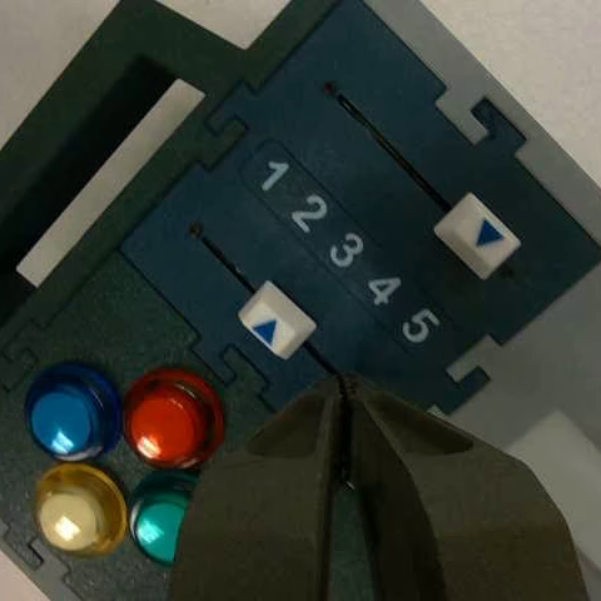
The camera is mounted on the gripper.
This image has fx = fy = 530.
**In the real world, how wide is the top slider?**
19 millimeters

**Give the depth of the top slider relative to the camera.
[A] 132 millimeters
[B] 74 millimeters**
[A]

